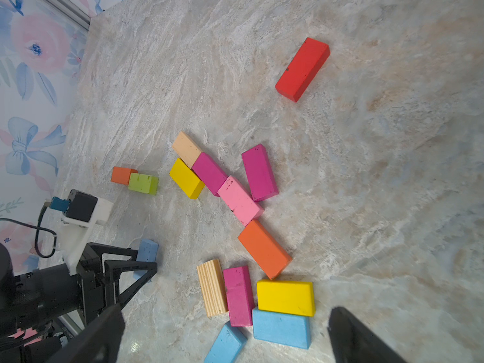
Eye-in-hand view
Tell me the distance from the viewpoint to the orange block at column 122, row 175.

413mm.

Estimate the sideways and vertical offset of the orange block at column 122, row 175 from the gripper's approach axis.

206mm to the left; 66mm down.

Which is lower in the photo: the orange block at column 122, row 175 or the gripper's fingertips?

The gripper's fingertips.

